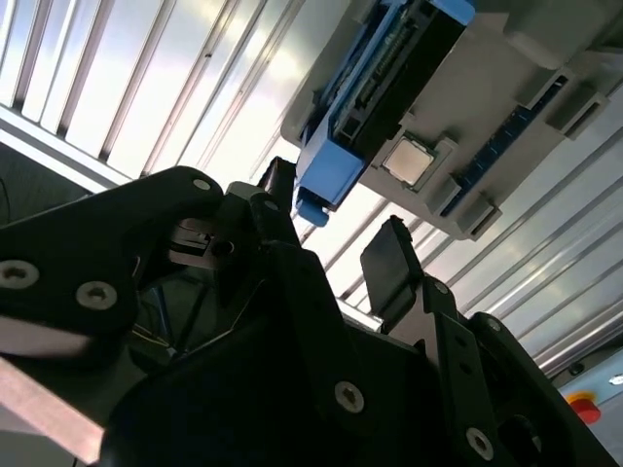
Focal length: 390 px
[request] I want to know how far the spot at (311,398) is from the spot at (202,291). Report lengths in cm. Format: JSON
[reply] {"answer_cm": 148}
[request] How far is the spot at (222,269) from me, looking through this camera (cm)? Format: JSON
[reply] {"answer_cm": 11}
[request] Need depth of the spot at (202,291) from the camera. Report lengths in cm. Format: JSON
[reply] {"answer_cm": 147}
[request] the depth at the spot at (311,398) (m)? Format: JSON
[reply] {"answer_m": 0.06}
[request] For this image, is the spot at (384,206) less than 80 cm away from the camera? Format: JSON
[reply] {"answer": true}
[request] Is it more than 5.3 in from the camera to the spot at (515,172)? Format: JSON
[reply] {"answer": true}
